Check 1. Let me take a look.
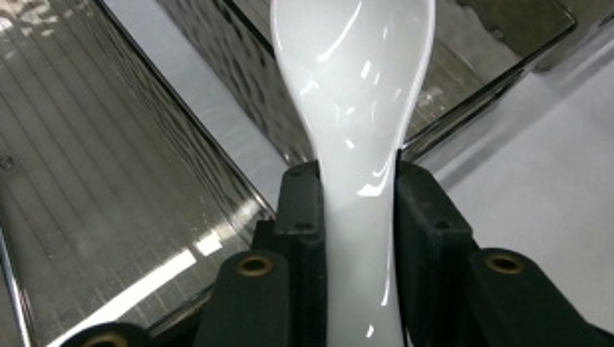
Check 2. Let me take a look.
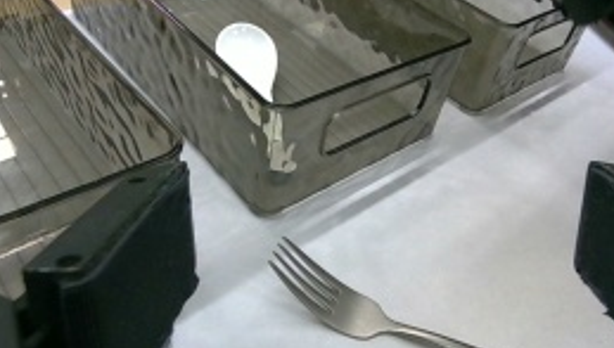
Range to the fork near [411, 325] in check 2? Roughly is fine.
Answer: 24 centimeters.
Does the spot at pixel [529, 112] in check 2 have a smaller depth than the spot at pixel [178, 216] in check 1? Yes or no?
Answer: No.
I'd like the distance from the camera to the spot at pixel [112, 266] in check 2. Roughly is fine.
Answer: 7 centimeters.
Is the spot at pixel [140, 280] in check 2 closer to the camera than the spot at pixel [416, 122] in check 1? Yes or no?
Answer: Yes.
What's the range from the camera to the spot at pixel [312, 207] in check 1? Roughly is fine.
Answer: 9 centimeters.
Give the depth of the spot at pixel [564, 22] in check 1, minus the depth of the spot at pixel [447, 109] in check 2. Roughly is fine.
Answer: -16 centimeters.
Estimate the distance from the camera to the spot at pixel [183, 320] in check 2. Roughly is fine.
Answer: 24 centimeters.
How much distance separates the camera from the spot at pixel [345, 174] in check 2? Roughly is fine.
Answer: 31 centimeters.
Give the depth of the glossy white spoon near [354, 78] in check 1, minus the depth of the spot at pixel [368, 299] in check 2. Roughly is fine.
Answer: -16 centimeters.
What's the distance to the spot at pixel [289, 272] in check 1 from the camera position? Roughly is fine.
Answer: 7 centimeters.
